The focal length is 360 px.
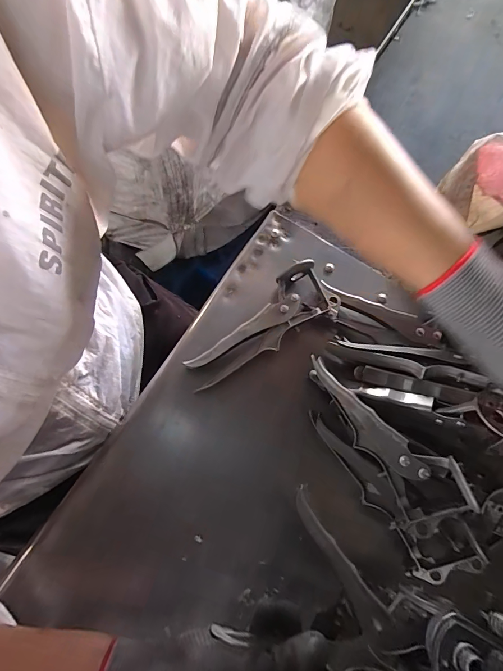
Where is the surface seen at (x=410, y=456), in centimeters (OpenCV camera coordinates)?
(13.5, 10.2, 30.4)

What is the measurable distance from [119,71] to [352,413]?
0.30m

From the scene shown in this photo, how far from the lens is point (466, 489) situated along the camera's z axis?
27.8 centimetres

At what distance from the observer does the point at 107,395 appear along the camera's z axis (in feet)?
1.16

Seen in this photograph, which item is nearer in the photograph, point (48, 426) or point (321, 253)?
point (48, 426)

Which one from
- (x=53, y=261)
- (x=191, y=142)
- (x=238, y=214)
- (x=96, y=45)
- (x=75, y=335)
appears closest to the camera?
(x=96, y=45)

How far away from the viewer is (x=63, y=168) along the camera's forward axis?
193 millimetres

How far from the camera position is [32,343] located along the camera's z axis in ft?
0.66

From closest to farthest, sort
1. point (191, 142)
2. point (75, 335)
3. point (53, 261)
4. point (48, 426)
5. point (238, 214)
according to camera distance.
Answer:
point (53, 261), point (75, 335), point (191, 142), point (48, 426), point (238, 214)

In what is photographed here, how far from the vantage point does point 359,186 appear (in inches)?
9.08

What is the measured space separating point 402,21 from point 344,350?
0.56 metres

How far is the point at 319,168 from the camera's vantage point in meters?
0.23

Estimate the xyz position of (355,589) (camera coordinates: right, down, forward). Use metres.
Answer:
(0.077, 0.188, 0.265)

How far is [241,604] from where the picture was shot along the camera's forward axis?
12.01 inches

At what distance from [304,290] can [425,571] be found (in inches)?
11.35

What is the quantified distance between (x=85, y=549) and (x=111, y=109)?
0.35 m

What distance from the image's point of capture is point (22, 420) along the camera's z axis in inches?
8.94

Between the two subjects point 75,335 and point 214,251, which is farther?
point 214,251

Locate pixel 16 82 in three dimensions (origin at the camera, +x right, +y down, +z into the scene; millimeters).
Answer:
(-100, -107, 152)

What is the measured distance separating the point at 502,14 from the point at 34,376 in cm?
85.4

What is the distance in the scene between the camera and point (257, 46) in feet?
0.70

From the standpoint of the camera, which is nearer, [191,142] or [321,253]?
[191,142]

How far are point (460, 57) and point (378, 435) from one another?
624 millimetres
